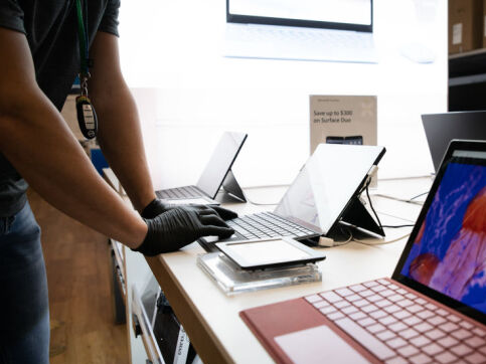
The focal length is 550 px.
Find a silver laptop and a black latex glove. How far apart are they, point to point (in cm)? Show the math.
Silver laptop: at (313, 196), depth ≈ 105.2 cm
Black latex glove: at (180, 229), depth ≈ 89.3 cm
Gap in the image plane ≈ 22.1 cm
Depth gap = 105.2 - 89.3 = 15.9 cm
Total distance = √(gap in the image plane² + depth gap²) = √(22.1² + 15.9²) = 27.2 cm
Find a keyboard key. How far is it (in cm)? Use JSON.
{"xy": [365, 339], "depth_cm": 57.9}
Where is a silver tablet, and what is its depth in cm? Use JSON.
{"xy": [269, 252], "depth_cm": 80.6}
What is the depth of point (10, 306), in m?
1.022
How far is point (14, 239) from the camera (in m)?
0.998
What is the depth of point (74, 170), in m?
0.795
